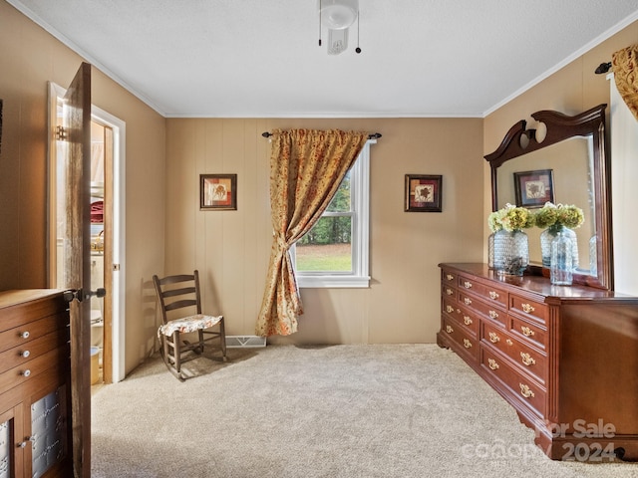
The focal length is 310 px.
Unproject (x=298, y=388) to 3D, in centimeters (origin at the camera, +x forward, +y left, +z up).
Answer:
(250, 16, -119)

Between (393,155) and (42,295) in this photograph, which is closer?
(42,295)

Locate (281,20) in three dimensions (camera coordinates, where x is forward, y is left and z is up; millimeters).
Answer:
(1852, 220, 1289)

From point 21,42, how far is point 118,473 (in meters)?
2.41

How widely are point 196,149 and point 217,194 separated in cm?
53

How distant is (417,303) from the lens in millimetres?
3420

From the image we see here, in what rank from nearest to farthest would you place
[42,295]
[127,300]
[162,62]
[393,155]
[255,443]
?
[42,295] < [255,443] < [162,62] < [127,300] < [393,155]

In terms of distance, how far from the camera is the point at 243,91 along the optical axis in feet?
9.20

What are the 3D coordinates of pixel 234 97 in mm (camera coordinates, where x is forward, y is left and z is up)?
(2930, 785, 1324)

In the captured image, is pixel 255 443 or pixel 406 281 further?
pixel 406 281

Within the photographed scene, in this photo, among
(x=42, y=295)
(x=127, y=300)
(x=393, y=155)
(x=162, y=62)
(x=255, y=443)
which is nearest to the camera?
(x=42, y=295)

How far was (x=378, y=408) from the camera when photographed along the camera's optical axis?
222 cm

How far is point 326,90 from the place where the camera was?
279 cm

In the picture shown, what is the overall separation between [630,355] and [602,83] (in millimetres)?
1694

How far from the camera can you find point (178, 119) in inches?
132

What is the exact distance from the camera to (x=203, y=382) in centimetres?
259

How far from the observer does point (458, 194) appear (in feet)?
11.1

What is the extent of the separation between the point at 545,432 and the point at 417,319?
1.65 metres

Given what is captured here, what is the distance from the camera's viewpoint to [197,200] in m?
3.37

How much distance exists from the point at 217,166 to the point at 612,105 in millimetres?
3236

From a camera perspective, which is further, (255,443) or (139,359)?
(139,359)

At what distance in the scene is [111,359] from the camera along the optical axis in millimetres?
2621

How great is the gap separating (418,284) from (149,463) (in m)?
2.73
